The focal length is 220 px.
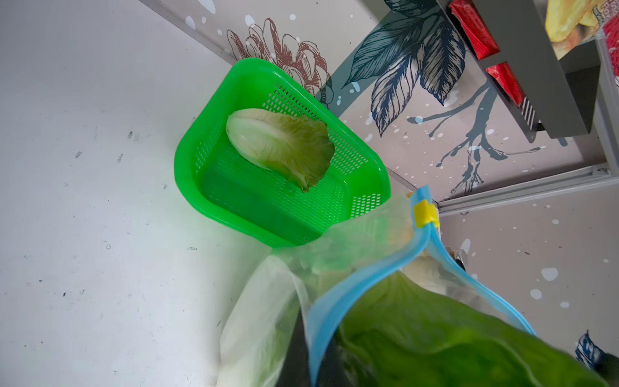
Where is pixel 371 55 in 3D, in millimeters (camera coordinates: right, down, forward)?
(131, -257, 445)

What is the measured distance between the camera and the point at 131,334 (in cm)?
25.7

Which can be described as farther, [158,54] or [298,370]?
[158,54]

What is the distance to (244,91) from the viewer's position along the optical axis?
1.218ft

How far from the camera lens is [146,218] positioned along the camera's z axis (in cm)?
29.4

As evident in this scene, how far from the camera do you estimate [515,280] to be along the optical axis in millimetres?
621

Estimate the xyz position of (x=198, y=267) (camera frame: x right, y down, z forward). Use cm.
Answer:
(-15.9, 10.6, 31.5)

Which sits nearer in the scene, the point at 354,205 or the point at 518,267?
the point at 354,205

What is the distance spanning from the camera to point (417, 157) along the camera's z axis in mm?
681

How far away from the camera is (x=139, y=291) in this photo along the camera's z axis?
0.271 meters

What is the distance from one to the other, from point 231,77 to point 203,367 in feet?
1.238

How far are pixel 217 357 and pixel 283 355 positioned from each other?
152mm

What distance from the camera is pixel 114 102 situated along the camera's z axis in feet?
1.006

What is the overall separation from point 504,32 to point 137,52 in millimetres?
489

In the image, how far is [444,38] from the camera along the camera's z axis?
0.401m

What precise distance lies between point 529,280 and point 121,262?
36.20 inches

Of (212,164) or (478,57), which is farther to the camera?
(212,164)

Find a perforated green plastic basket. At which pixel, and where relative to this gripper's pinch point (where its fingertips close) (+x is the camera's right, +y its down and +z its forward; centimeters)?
(284,215), offset (-4.5, -0.4, 32.1)
